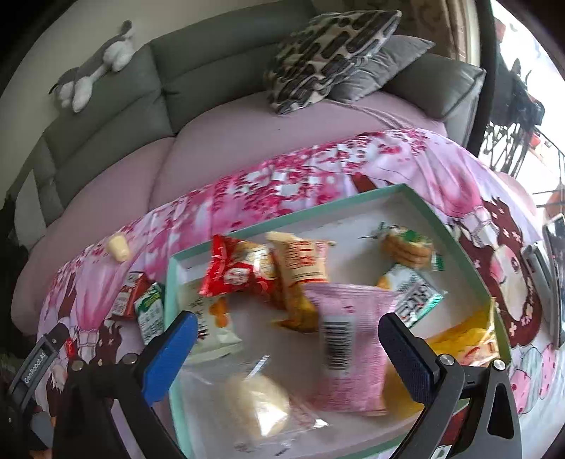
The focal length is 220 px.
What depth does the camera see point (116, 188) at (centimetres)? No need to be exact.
approximately 51 centimetres
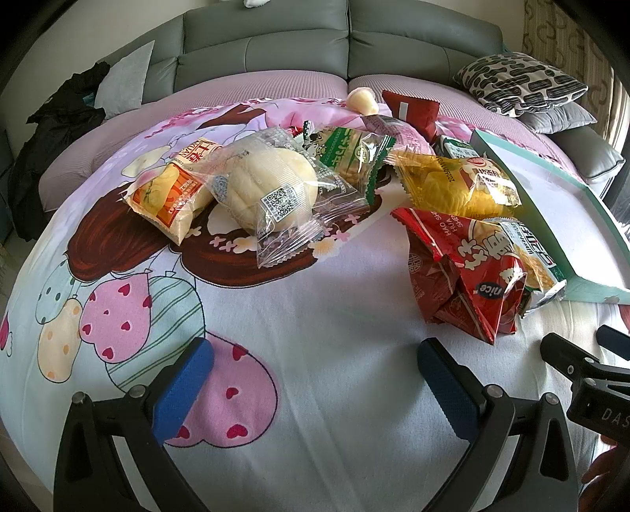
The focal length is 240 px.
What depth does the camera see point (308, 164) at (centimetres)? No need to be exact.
approximately 14 centimetres
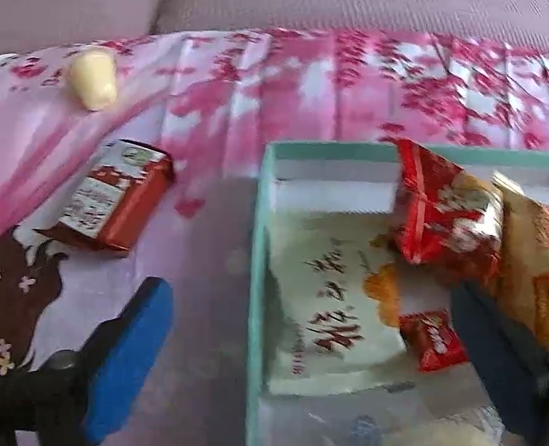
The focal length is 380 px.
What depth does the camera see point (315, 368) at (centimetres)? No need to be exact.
approximately 15 centimetres
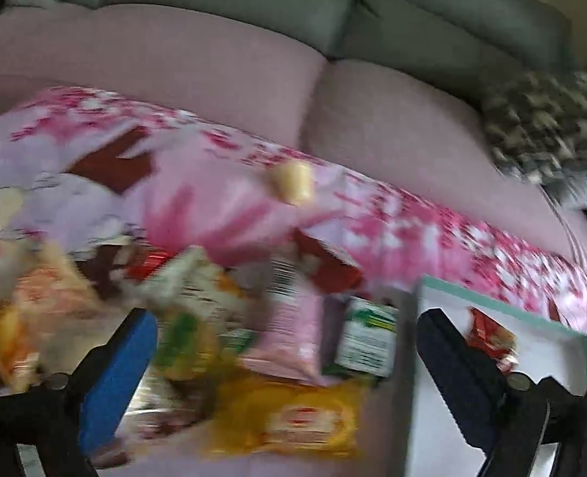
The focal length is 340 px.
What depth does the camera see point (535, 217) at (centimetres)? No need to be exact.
approximately 50 centimetres
